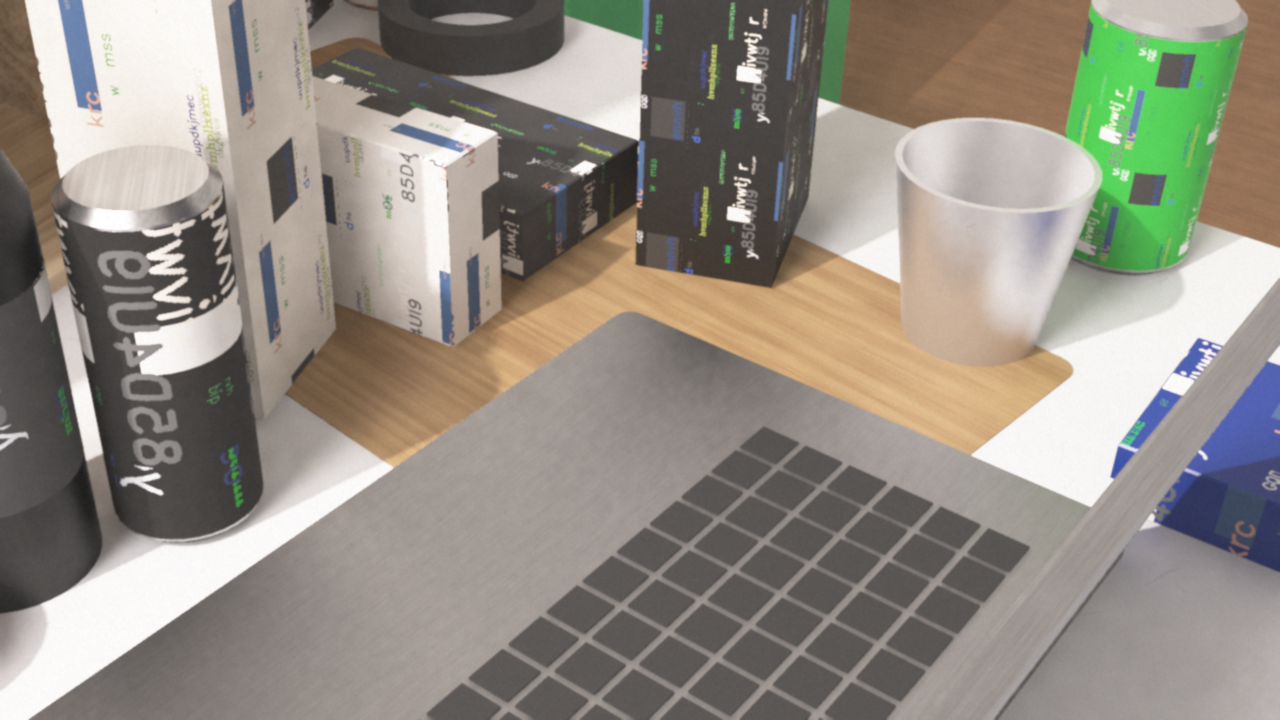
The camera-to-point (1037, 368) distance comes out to 66.9 cm.
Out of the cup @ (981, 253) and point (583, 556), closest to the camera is point (583, 556).
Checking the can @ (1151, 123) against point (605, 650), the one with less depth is point (605, 650).
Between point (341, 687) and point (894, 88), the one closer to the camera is point (341, 687).
